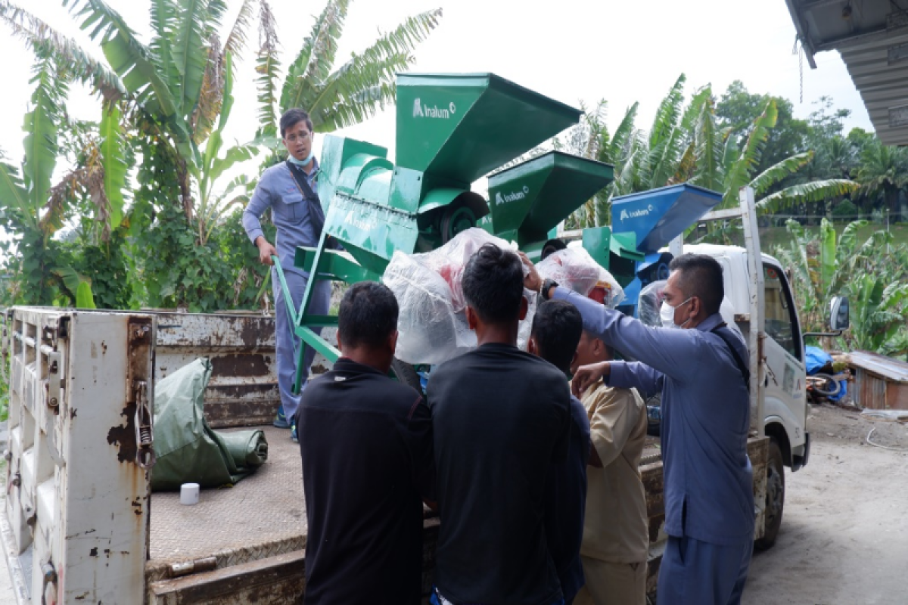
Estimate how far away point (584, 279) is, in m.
2.510
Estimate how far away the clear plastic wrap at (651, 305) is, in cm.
359.8
